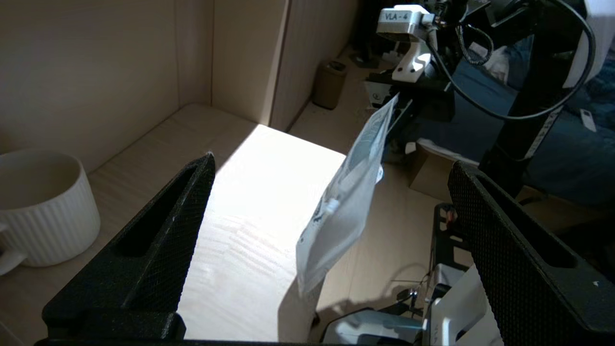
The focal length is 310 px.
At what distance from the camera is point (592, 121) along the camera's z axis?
5.001 ft

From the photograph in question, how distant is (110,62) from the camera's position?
408 millimetres

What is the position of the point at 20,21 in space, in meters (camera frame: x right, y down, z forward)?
(-0.274, -0.150, 0.297)

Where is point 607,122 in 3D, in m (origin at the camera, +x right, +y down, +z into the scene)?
(1.507, -0.281, 1.547)

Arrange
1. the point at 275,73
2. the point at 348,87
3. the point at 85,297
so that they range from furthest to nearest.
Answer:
the point at 348,87 → the point at 275,73 → the point at 85,297

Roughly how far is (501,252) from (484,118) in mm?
1464

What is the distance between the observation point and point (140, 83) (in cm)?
47.5

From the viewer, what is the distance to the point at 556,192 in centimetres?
147.8

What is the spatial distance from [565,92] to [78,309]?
618 mm

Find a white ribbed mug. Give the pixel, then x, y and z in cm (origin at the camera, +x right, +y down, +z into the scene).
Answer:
(41, 206), at (-24.2, 2.6, 28.2)

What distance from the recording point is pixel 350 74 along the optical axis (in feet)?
9.098

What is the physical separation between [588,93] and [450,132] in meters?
0.881

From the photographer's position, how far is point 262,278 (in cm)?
37.7

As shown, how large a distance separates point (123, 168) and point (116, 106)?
0.297ft

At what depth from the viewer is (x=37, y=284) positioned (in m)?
0.318

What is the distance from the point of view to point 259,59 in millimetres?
540

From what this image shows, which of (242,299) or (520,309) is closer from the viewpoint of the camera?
(520,309)
